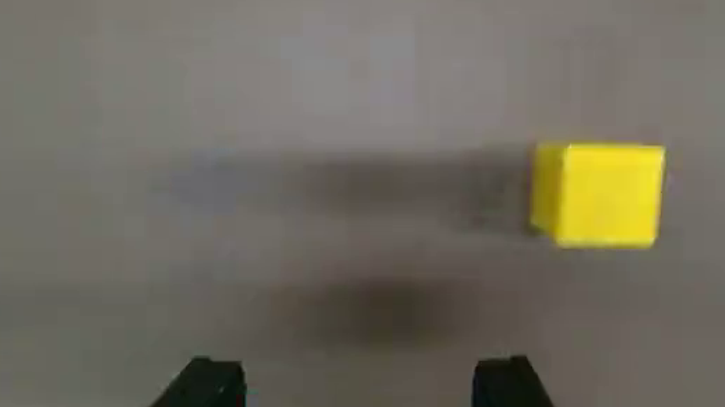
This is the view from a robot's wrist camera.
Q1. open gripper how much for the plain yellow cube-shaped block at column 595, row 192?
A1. 6.5 centimeters

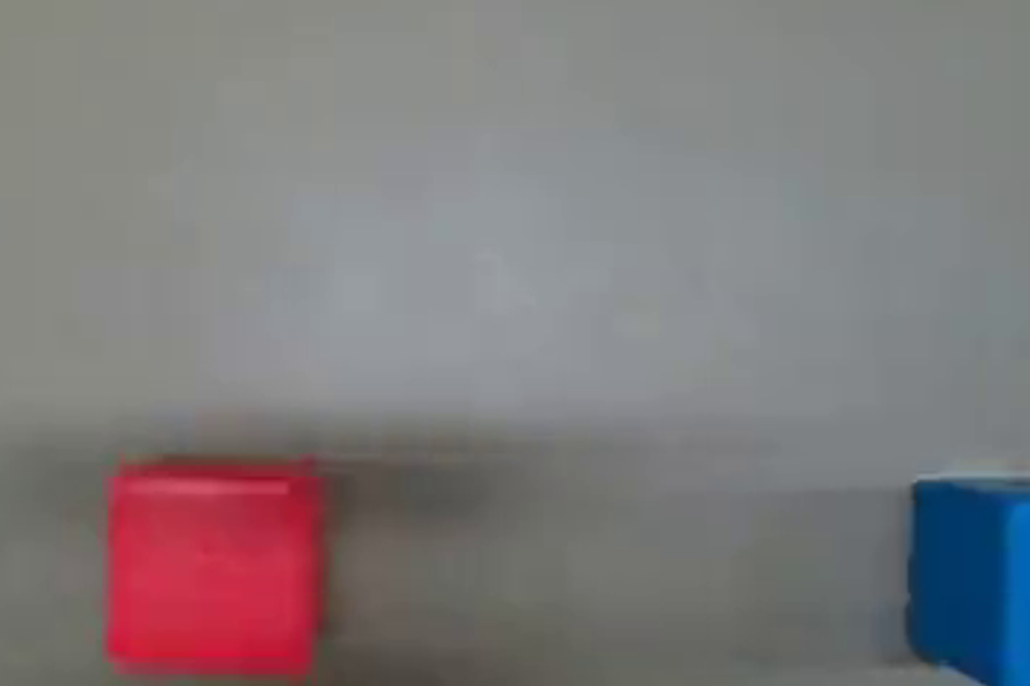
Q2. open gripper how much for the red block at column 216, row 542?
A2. 5.2 centimeters

